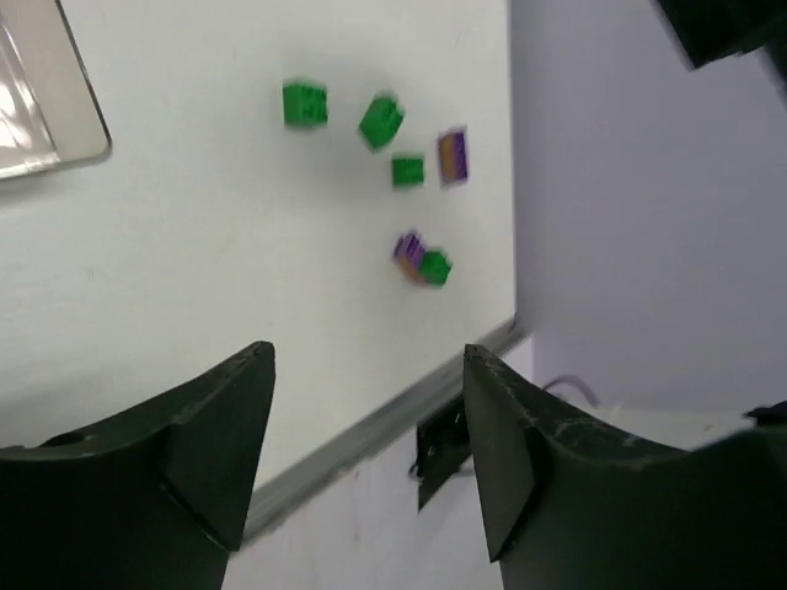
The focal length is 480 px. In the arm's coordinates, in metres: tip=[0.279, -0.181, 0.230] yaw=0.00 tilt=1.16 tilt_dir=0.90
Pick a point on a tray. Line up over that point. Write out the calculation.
Tray: pixel (55, 123)
Spot straight below the gripper: (66, 311)
Error right in the image ≈ -0.002 m
Error up in the image ≈ 0.106 m
Image right, in the arm's axes = (cos(yaw), sin(yaw)) = (cos(0.00), sin(0.00)) = (1.000, 0.000)
Image up, in the arm's axes = (-sin(yaw), cos(yaw)) = (0.000, 1.000)
Move = error right × image right + error up × image up = -0.002 × (1.000, 0.000) + 0.106 × (0.000, 1.000) = (-0.002, 0.106) m
Goal = tip + move = (0.279, -0.181) + (-0.002, 0.106) = (0.277, -0.075) m
Distance to move = √((-0.002)² + 0.106²) = 0.106 m
Lined up already (within 0.02 m)? 0.106 ≥ 0.02, so no
